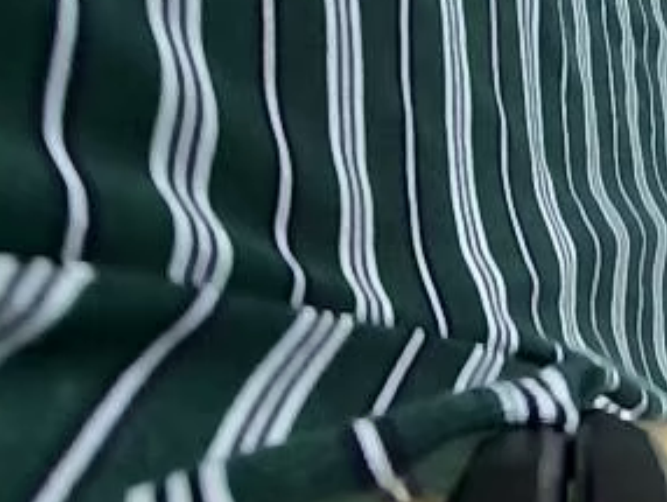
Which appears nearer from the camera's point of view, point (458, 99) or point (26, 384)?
point (26, 384)

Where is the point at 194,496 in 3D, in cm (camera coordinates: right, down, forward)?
(-2.0, 3.5, 10.5)

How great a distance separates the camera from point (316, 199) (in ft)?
0.461

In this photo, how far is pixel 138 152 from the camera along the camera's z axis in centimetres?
12.8

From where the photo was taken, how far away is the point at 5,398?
0.104m

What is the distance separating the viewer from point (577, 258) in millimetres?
201

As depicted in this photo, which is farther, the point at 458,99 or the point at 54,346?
the point at 458,99

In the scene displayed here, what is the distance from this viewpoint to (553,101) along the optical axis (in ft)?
0.697

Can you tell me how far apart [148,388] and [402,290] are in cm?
5.4

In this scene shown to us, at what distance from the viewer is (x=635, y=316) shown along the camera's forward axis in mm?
221

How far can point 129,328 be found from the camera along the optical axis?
0.369ft

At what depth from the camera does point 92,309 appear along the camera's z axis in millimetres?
109

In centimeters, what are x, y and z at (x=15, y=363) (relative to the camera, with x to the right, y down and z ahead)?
(-4.1, 1.5, 10.5)

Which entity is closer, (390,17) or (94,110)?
(94,110)

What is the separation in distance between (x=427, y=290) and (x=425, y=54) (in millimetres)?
60

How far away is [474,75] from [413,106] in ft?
0.091

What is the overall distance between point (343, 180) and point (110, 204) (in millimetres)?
45

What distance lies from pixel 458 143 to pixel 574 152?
0.204ft

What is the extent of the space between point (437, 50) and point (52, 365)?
0.377ft

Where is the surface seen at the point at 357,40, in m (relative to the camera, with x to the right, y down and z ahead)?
(0.006, -0.044, 0.165)

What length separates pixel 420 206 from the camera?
15.8 cm
